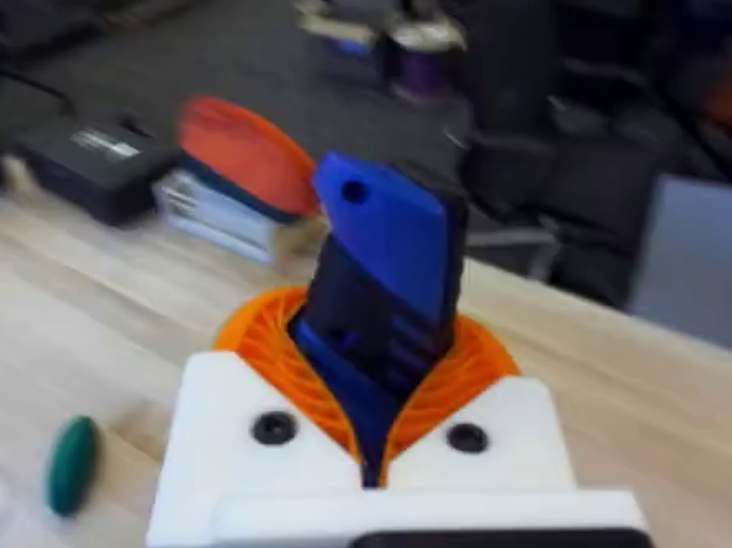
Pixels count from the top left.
Estimate how far from the lens point column 518, row 301 is. Report lengths in inches.
Answer:
About 27.5 inches.
How far back from the lens is point column 80, row 226? Report lengths in inches.
Answer:
32.6 inches or so.
From where the camera is, is point column 209, row 316 the more distant one compared to point column 658, row 297? Yes or no?
Answer:
no
